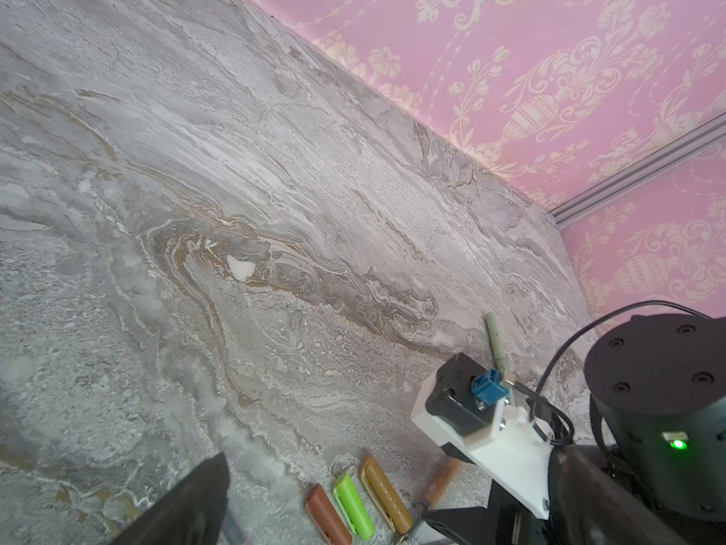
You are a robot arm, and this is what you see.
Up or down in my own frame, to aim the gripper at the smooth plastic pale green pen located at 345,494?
down
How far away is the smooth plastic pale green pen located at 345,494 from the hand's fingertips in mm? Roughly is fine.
173 millimeters
